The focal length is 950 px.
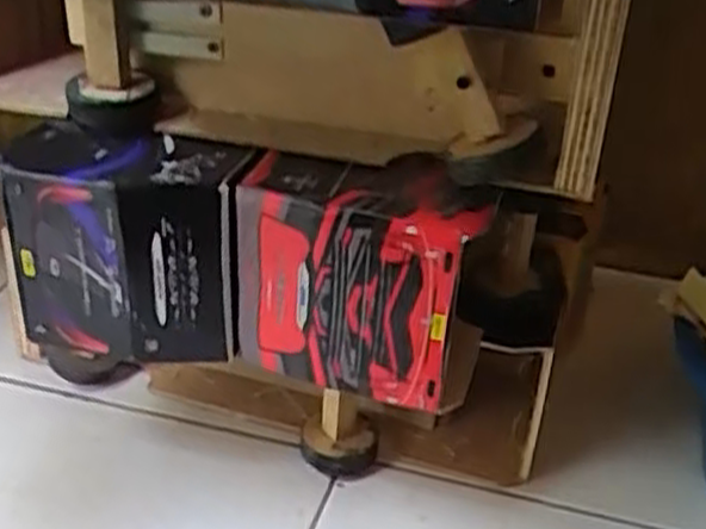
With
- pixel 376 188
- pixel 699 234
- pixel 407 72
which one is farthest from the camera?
pixel 699 234

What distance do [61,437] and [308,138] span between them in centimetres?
32.9

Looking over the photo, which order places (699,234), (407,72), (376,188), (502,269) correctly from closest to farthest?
(407,72), (376,188), (502,269), (699,234)

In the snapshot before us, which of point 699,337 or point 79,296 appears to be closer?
point 79,296

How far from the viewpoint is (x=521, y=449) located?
0.727m

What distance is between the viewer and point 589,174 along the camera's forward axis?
56.0 cm

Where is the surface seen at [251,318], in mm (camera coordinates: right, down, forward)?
(-65, 35, 607)

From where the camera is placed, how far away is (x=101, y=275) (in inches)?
23.25

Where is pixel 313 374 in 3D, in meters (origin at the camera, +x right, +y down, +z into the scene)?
(-0.026, 0.071, 0.608)

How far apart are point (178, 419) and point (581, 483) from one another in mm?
327

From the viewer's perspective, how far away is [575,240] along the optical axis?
2.636 ft

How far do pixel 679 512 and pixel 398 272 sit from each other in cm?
33.0

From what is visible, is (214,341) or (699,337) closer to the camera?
(214,341)

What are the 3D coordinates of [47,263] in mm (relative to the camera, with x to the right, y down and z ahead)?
(-193, 0, 600)

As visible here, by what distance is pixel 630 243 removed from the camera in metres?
0.958

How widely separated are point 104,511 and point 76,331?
15.4 cm

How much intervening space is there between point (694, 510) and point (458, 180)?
13.37 inches

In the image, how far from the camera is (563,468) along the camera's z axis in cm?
77.2

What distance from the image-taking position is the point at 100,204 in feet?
1.869

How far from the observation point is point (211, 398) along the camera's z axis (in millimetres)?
790

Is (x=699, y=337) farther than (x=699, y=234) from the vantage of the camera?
No

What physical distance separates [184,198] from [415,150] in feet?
0.505

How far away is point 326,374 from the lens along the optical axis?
61.0 cm
